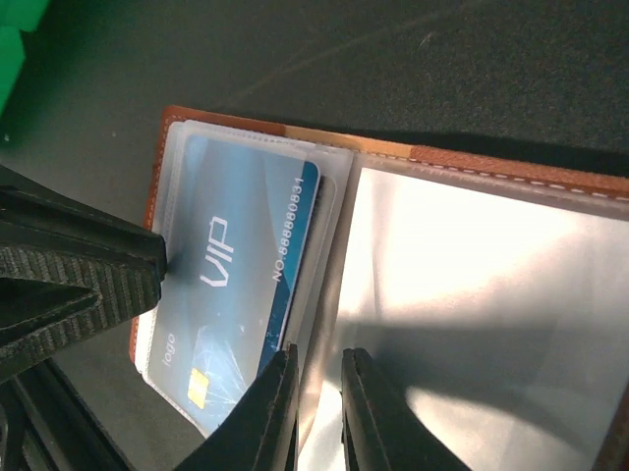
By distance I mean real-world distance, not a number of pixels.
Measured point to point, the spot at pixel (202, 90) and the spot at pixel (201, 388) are 0.10 m apart.
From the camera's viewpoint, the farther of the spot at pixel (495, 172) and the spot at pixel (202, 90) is the spot at pixel (202, 90).
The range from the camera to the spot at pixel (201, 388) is 0.12 m.
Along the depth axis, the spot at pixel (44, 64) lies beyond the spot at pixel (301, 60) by 0.12 m.
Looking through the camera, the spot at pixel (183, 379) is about 0.12 m away.
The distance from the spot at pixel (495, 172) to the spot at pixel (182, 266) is 0.09 m.
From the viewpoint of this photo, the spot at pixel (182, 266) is 0.12 m away.
